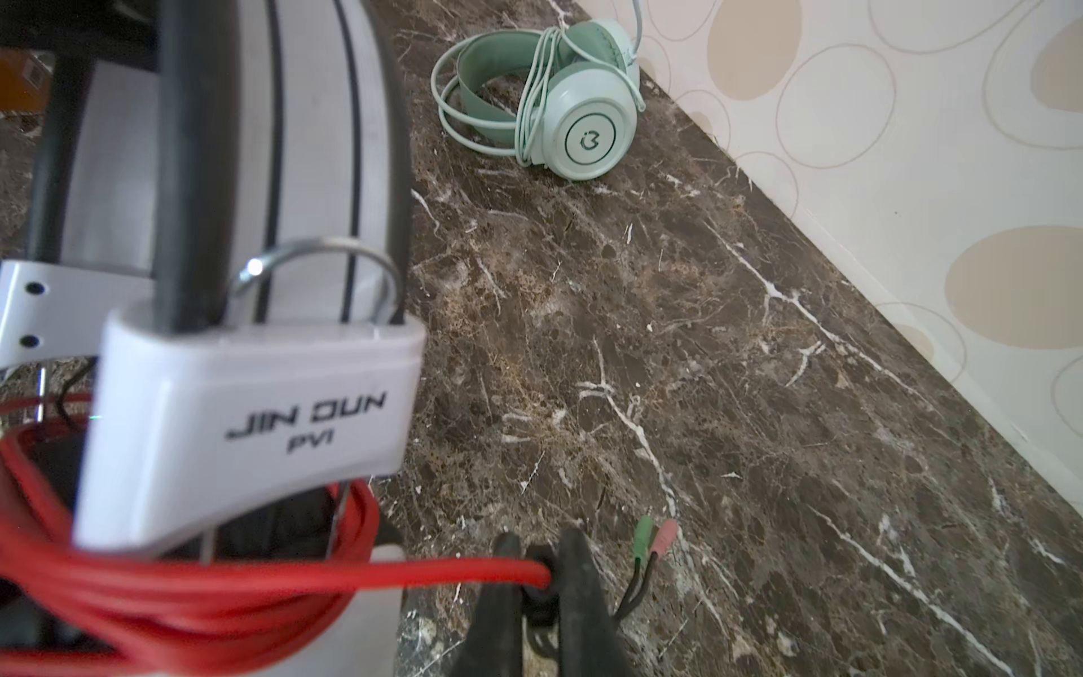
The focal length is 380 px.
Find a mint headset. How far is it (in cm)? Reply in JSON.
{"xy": [569, 130], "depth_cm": 36.2}
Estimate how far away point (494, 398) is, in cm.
31.5
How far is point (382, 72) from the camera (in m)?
0.071
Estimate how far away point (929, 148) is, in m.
0.334
